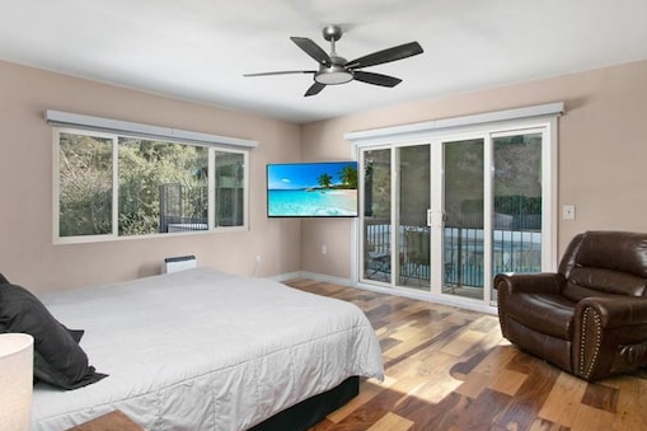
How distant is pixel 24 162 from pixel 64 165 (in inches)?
12.7

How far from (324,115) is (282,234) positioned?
6.18ft

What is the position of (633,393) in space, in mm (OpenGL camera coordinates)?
(2013, -1154, -2515)

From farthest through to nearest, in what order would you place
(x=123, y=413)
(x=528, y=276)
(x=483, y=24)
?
(x=528, y=276) → (x=483, y=24) → (x=123, y=413)

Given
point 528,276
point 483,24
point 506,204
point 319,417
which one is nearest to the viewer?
point 319,417

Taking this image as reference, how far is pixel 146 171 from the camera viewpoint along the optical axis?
425 cm

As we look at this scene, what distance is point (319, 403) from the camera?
218 cm

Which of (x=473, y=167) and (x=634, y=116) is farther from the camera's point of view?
(x=473, y=167)

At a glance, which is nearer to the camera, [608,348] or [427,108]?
[608,348]

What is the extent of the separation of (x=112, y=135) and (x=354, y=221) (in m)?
3.19

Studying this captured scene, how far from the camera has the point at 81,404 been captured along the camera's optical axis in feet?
4.37

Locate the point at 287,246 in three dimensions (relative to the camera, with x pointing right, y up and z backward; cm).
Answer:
(-56, -47, -586)

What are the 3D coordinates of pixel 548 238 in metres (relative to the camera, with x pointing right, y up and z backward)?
(2.27, -0.23, -3.86)

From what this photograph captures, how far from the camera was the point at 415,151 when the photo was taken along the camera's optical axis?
481 centimetres

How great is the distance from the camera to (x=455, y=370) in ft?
9.30

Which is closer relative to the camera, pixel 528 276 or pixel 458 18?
pixel 458 18

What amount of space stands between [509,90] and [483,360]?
276 centimetres

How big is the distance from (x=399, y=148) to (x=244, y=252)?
2.53m

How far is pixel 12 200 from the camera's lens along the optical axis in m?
3.29

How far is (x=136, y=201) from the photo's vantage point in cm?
417

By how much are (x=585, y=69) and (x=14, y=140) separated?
526 cm

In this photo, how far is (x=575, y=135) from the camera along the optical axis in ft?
12.0

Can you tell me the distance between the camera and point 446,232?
15.0ft
